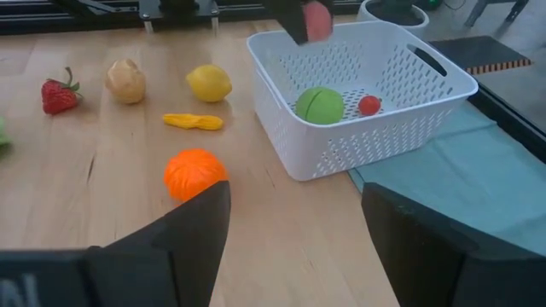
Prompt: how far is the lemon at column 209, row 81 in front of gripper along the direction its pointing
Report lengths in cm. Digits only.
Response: 23.1

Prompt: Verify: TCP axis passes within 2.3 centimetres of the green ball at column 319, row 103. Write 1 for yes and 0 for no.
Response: 0

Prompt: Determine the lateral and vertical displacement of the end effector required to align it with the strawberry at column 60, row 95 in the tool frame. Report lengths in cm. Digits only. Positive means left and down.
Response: [24.2, -0.7]

